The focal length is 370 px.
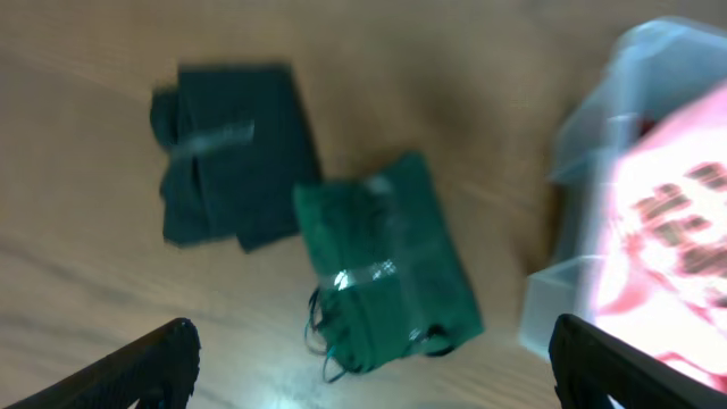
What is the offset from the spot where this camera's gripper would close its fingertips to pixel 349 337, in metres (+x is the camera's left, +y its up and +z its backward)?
(0.012, -0.072, -0.197)

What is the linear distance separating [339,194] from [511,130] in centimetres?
20.5

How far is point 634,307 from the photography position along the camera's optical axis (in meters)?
0.232

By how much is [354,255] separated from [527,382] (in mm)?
201

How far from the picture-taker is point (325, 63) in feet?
1.329

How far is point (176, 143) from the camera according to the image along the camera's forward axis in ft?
1.109

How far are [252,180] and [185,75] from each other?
0.400ft

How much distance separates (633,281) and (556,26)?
32.2 centimetres

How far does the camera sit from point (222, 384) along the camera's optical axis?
32.6 centimetres

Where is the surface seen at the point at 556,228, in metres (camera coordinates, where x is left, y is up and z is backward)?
(-0.191, -0.024, -0.370)

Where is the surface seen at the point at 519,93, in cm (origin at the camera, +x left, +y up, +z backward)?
(-16.9, 12.2, -40.4)

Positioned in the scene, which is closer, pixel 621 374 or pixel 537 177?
pixel 621 374

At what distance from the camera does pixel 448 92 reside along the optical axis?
40.1 centimetres

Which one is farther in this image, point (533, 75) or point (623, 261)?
point (533, 75)

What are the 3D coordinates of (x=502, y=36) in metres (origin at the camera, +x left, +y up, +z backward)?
(-0.157, 0.193, -0.420)

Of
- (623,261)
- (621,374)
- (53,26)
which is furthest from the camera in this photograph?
(53,26)

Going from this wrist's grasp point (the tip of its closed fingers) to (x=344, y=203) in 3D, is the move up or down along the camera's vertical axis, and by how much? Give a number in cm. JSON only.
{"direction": "up", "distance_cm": 3.5}

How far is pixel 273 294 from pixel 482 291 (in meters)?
0.199

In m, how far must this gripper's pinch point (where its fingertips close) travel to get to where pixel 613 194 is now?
0.223

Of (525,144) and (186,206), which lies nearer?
(186,206)

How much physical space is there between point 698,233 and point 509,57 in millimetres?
260

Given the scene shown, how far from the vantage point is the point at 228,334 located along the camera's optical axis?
1.104 feet

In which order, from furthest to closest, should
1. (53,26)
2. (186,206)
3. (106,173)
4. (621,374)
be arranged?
(53,26) > (106,173) > (186,206) > (621,374)

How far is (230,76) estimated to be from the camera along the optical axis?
0.353 meters

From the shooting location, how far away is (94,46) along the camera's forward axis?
15.80 inches

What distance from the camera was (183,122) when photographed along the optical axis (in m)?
0.340

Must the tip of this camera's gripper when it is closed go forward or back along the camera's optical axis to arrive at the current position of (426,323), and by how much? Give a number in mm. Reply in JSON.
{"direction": "forward", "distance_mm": 210}
